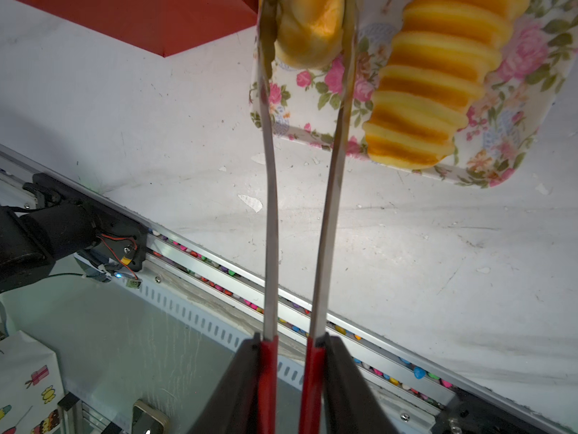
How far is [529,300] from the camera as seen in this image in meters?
0.21

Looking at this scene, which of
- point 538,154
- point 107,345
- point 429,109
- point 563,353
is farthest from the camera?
point 107,345

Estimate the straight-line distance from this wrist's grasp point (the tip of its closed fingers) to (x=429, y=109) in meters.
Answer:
0.16

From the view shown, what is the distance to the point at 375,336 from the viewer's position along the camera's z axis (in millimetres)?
272

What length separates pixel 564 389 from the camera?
0.23m

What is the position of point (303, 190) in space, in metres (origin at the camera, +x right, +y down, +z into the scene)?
(0.014, -0.025, 0.244)

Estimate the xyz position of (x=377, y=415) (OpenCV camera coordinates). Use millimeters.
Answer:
(22, 47, 62)

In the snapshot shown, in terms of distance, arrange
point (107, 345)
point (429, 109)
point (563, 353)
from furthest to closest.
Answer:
point (107, 345) > point (563, 353) > point (429, 109)

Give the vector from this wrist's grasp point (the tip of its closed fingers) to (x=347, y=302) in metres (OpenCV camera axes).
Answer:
(0.063, 0.037, 0.171)

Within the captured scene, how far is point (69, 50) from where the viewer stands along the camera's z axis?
0.28 m

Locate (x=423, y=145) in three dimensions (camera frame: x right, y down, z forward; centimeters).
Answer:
(9.1, -4.5, 16.4)

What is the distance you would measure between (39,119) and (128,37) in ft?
0.79

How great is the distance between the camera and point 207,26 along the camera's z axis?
20.0cm

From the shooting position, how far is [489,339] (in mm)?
234

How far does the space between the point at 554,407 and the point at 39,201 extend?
66.3 centimetres

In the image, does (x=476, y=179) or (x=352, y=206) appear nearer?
(x=476, y=179)

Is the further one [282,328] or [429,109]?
[282,328]

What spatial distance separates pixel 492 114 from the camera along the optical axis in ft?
0.59

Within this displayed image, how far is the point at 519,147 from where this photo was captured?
17.1 cm

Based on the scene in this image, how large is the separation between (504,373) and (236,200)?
31.5 cm

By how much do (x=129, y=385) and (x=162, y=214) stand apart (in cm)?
36.8

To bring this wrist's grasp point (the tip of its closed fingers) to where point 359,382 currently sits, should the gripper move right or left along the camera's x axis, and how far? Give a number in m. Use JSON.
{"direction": "right", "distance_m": 0.020}

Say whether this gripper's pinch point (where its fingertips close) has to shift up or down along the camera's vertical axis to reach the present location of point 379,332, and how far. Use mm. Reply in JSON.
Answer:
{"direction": "down", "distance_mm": 68}

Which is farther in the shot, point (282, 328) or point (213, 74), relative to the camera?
point (282, 328)

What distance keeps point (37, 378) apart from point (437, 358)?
2.376 feet

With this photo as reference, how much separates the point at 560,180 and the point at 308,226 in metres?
0.20

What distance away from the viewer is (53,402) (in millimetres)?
543
